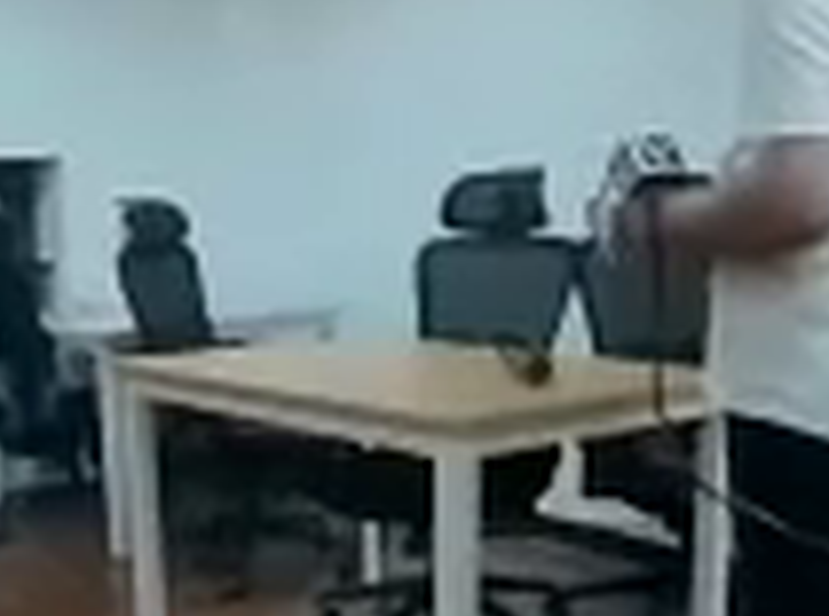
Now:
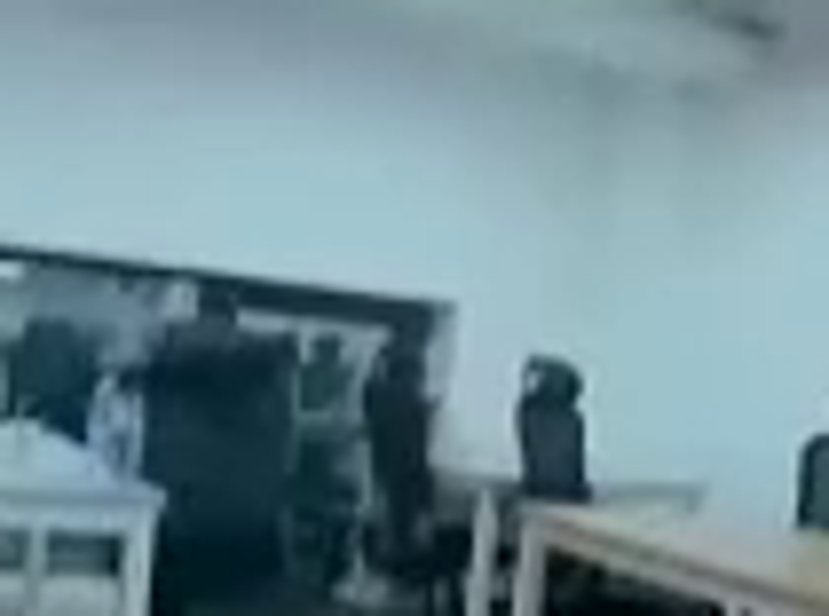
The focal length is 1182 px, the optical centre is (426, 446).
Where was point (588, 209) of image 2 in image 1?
[187, 42]
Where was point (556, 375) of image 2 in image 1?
[157, 218]
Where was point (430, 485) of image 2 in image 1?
[50, 353]
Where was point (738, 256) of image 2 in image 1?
[341, 75]
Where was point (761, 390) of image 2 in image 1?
[382, 210]
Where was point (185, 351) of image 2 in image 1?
out of view
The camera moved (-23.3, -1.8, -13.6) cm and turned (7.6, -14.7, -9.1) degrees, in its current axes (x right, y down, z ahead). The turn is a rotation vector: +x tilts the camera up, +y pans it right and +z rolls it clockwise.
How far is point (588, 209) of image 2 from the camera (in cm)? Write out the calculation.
In image 1: (187, 42)
Lens distortion: too large to triangulate
Depth by eye: about 502.6 cm
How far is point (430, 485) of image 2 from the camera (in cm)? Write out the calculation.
In image 1: (50, 353)
Lens distortion: too large to triangulate
Depth by eye: about 413.7 cm
